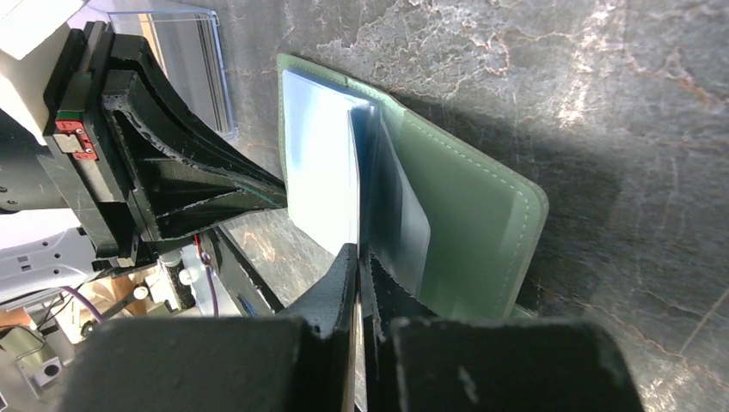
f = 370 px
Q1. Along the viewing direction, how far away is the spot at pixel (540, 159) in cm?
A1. From where the picture was taken, the spot at pixel (540, 159) is about 10.1 cm away.

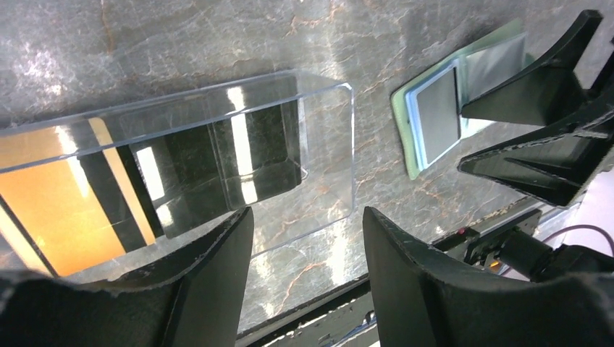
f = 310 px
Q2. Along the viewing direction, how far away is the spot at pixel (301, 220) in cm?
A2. From where the picture was taken, the spot at pixel (301, 220) is about 28.5 cm away.

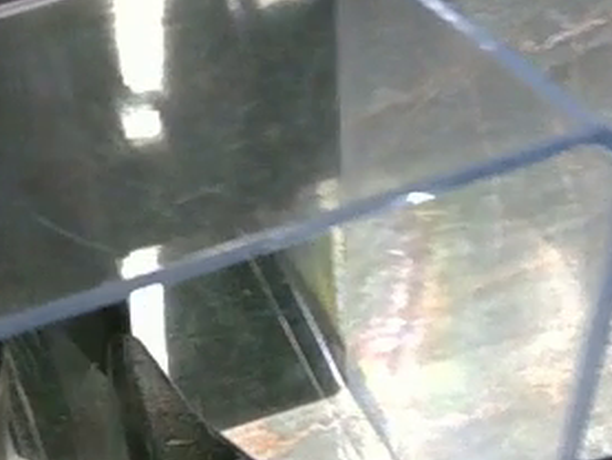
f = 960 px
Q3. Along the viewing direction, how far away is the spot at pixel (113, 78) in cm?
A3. From where the picture was taken, the spot at pixel (113, 78) is about 12.6 cm away.

